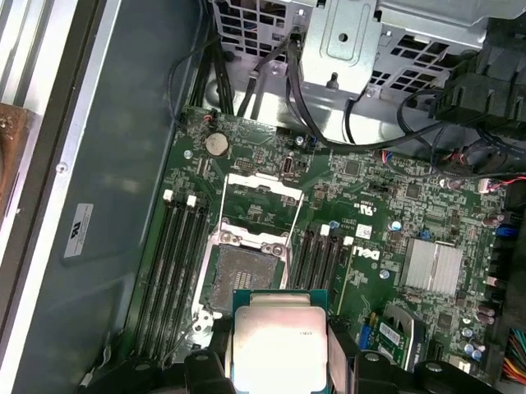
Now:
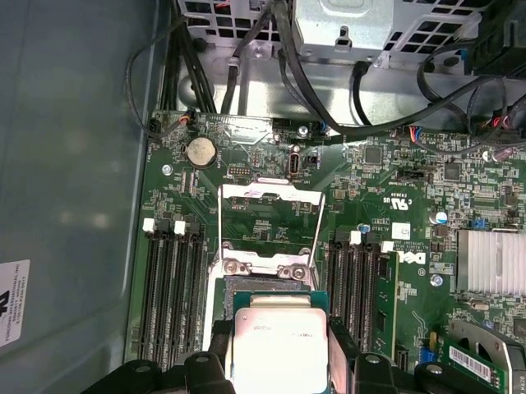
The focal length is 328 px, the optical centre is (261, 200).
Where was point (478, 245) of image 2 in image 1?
[421, 252]
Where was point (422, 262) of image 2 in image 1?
[376, 258]
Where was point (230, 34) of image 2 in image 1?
[254, 52]
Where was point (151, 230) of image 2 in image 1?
[169, 199]
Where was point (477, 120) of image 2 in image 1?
[441, 153]
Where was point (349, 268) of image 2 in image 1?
[317, 254]
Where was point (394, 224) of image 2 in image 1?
[359, 225]
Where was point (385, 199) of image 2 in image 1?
[355, 205]
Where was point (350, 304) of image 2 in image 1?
[313, 281]
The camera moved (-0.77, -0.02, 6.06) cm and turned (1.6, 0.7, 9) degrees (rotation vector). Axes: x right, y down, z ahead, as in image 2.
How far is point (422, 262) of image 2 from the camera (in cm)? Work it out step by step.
Same point in image 1: (376, 258)
Lens distortion: small
Corrected for the turn = (376, 258) rotated by (-1.6, -0.7, -9) degrees = (380, 249)
Parallax in x = 380 - 422 = -42 px
Pixels from centre = 380 - 261 = 119 px
Depth = (focal length * move right - pixels from centre * move ahead) / parallax = (328 * (-0.77) - 119 * 6.06) / (-42) = (-252.56 - 721.14) / (-42) = -973.7 / (-42) = 23.2 cm
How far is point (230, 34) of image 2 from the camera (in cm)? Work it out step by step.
Same point in image 1: (254, 52)
Lens distortion: small
Corrected for the turn = (254, 52) rotated by (-1.6, -0.7, -9) degrees = (228, 66)
Parallax in y = 66 - 34 = 32 px
Pixels from centre = 66 - 200 = -134 px
Depth = (focal length * move down - pixels from centre * move ahead) / parallax = (328 * (-0.02) - (-134) * 6.06) / 32 = (-6.56 - (-812.04)) / 32 = 805.48 / 32 = 25.2 cm
